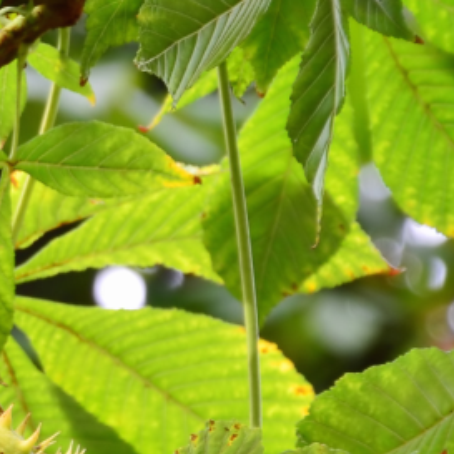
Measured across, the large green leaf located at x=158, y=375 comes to 5.5 centimetres.
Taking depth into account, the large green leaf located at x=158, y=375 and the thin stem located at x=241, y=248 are 8.6 centimetres apart.
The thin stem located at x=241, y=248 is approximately 0.3 centimetres in width.
